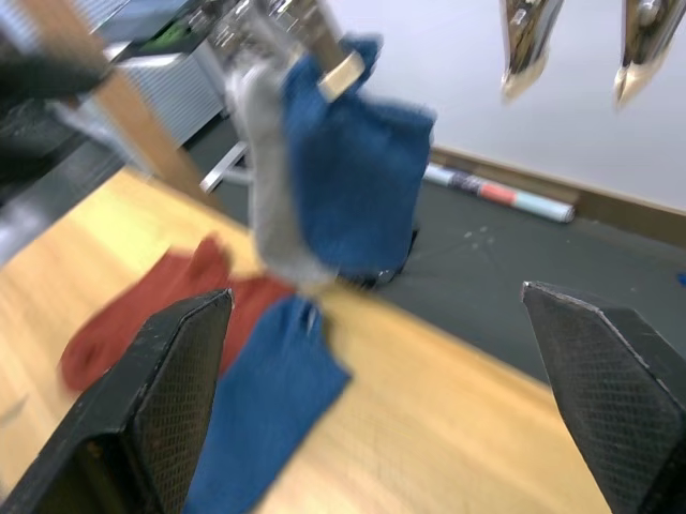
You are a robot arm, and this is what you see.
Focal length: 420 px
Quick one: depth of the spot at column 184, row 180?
Estimated at 56.0 cm.
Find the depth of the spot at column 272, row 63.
It's about 22.7 cm away.
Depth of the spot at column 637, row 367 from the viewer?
Roughly 6.5 cm from the viewpoint.
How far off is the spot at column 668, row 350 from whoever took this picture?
Roughly 6.6 cm.
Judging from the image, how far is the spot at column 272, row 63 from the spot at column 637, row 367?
I get 22.0 cm.
